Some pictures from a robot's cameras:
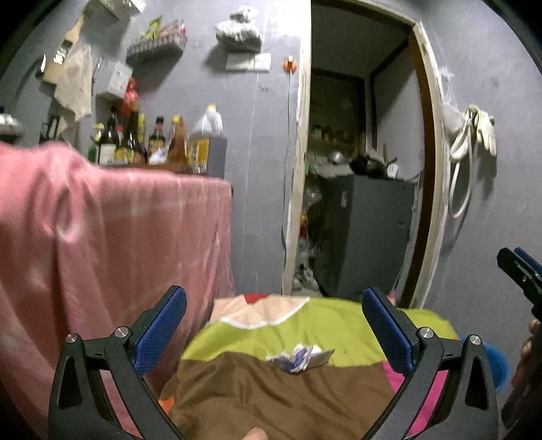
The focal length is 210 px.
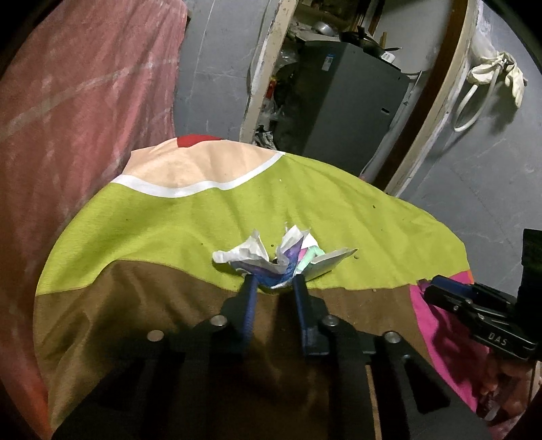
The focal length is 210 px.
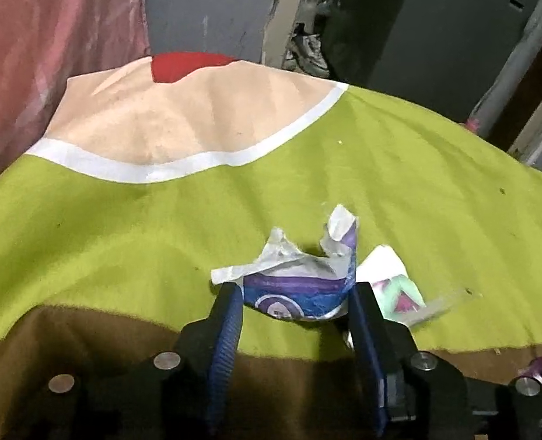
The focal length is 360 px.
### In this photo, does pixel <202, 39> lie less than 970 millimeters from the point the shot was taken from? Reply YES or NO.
YES

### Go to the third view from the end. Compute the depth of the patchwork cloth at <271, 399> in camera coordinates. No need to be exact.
It's 177 millimeters away.

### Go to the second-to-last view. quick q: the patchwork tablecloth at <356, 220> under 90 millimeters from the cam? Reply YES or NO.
NO

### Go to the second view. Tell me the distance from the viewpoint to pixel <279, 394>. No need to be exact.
81 millimeters from the camera.

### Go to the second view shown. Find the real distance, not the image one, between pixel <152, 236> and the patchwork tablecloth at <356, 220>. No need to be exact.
188 millimeters or so.

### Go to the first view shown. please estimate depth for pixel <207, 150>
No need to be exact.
526 millimeters or so.

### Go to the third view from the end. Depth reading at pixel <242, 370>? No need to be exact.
214 millimeters.

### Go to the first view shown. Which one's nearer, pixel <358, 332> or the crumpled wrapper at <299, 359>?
I'd say the crumpled wrapper at <299, 359>.

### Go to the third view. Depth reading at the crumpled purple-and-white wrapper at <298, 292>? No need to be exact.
Its depth is about 122 millimeters.

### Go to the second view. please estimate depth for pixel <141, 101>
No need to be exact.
The depth is 203 millimeters.

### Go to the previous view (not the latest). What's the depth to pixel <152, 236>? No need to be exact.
Somewhere near 115 millimeters.

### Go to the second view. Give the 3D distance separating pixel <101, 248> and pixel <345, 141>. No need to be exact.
Just about 1158 millimeters.

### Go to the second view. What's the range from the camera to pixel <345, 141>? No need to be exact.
The depth is 1018 millimeters.

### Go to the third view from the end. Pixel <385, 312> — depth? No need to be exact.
Around 79 millimeters.

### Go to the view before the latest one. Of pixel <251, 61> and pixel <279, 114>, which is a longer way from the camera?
That's pixel <279, 114>.

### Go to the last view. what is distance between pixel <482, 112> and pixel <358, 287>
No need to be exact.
Straight line: 1169 millimeters.

